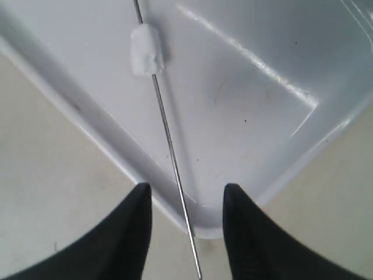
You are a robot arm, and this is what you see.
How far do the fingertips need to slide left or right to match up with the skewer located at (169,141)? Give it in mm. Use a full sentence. The horizontal offset in the image from the tool tip to the skewer located at (169,141) is 12 millimeters to the left.
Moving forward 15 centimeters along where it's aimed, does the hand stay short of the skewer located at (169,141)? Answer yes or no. no
